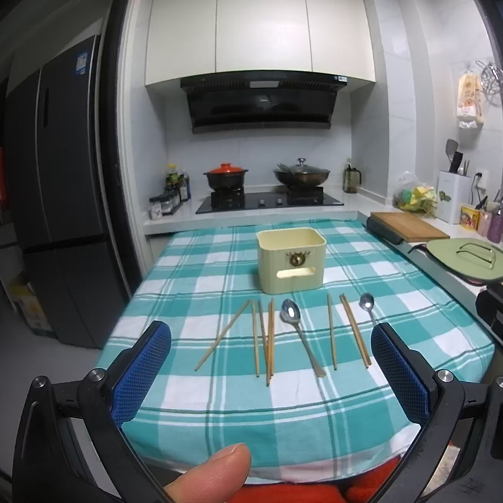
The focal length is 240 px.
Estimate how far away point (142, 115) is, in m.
0.93
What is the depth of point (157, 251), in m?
1.08
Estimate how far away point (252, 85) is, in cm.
106.9
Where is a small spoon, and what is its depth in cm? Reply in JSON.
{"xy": [367, 303], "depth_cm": 53.0}
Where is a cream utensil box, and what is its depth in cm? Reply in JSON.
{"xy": [291, 255], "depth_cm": 55.4}
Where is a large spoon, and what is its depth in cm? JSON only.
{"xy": [289, 311], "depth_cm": 49.6}
